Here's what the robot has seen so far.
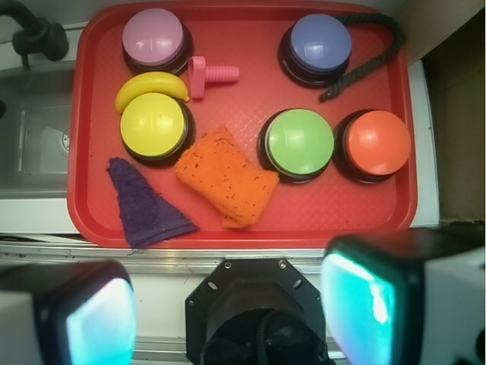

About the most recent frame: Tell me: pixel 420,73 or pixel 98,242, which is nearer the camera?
pixel 98,242
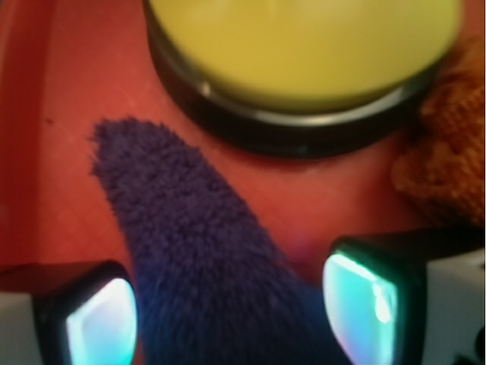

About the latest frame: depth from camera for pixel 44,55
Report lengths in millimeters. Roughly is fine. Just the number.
86
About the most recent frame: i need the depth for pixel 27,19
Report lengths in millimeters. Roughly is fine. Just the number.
82
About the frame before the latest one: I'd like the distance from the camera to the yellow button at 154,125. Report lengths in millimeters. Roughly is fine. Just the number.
263
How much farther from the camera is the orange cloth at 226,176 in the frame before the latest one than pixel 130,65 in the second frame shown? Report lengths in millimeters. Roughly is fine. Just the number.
180
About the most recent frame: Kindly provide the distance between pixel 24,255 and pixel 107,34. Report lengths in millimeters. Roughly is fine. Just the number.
82
